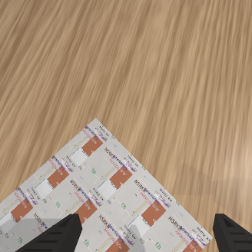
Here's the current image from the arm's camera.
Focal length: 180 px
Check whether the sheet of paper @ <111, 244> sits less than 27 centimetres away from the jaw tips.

yes

